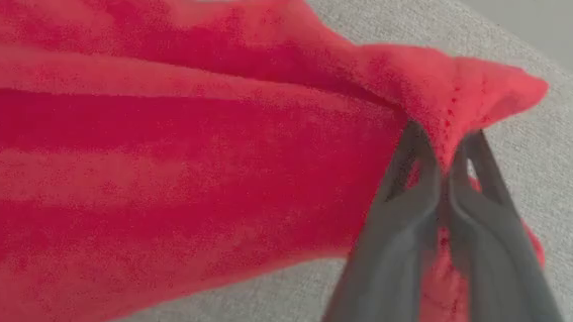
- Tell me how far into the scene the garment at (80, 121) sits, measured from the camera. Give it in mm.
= 166
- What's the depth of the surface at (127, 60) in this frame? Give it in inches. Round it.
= 7
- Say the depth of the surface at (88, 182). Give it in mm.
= 165
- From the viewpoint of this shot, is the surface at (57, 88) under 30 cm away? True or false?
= true
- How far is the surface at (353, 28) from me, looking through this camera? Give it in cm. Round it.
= 23
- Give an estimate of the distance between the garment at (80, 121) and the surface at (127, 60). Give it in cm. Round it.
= 2
